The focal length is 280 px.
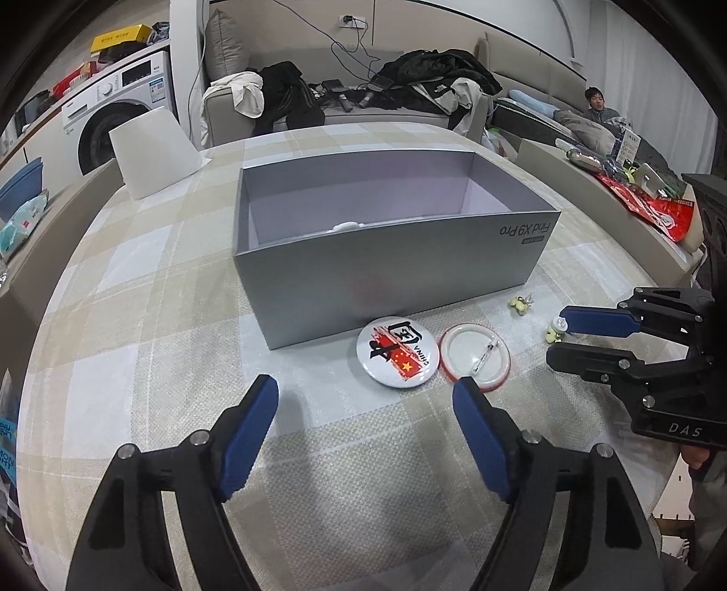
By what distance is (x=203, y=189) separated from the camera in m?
0.274

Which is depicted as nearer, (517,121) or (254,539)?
(254,539)

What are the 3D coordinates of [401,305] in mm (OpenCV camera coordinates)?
(21, -3, 150)

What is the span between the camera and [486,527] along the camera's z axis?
0.279 feet

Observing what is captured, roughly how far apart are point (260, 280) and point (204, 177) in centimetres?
30.9

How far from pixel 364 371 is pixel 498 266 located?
3.95 inches

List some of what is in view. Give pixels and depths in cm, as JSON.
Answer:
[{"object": "desk", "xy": [150, 291], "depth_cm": 16.6}]

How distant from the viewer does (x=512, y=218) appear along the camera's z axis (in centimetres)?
12.5

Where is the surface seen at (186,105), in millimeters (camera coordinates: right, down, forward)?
(-781, -903, 794)

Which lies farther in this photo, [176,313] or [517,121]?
[517,121]

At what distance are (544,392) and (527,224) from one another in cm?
9.4

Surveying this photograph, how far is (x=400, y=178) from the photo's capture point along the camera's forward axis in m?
0.194

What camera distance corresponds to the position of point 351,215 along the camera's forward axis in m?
0.206

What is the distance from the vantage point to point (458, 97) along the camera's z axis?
1.001m

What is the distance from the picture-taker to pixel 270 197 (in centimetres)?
17.2

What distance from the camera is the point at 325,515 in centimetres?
9.0

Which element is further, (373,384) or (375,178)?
(375,178)

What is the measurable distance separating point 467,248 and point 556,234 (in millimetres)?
194
